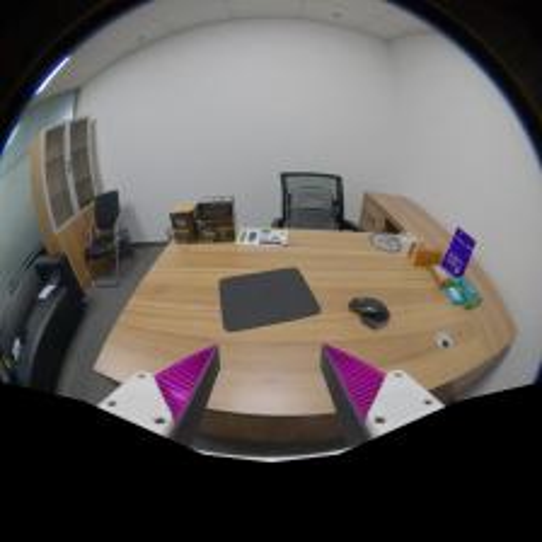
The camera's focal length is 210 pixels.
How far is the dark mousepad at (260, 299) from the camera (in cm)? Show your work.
Actual size ~ 26.0 cm
Edges: (220, 306), (310, 291)
Apparent size = sqrt((310 - 220)**2 + (306 - 291)**2) = 91 px
Depth = focal length * actual size / apparent size = 210 * 26.0 / 91 = 60.0 cm
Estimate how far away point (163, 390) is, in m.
0.089
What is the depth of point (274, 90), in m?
1.316
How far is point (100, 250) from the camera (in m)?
1.492
